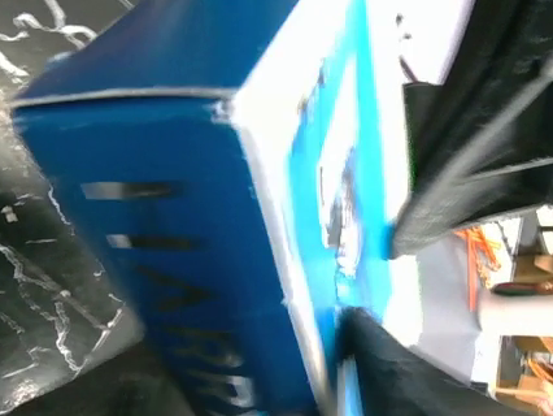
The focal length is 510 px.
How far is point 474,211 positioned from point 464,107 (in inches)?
1.80

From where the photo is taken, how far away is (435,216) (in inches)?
7.80

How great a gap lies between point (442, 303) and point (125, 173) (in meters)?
0.70

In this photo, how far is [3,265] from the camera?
0.901ft

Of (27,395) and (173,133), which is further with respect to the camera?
(27,395)

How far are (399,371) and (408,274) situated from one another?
127 millimetres

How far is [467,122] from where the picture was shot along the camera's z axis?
0.610 ft

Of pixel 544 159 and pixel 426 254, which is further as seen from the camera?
pixel 426 254

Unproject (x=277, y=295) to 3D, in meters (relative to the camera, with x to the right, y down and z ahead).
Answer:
(0.000, 0.013, 0.072)

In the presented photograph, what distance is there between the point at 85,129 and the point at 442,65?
75.2 centimetres

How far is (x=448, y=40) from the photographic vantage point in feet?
2.32

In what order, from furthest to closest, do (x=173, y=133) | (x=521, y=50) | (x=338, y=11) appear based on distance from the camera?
1. (x=521, y=50)
2. (x=338, y=11)
3. (x=173, y=133)

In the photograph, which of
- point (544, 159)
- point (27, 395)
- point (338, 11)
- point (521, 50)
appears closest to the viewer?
point (338, 11)

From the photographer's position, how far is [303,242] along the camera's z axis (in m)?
0.08

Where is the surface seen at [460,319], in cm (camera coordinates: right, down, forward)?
(27.5, 16.6, 74.0)

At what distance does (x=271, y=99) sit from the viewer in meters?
0.06

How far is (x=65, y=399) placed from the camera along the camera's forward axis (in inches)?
2.88

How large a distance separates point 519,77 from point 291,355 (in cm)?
14.5

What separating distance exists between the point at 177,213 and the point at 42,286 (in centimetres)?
26.1

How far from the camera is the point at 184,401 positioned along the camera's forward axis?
0.323ft

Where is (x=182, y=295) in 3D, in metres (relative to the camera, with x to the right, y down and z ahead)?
(-0.014, 0.013, 0.073)

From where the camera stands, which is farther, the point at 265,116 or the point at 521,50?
the point at 521,50

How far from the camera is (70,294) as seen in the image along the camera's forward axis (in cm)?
30.1
